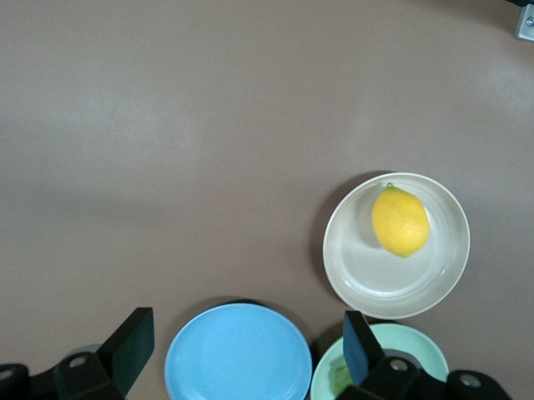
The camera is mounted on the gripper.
The gap between the jaw tips and the lemon at 401,225 is about 0.270 m.
The gap between the jaw tips and the plate at 385,285 is about 0.332 m.
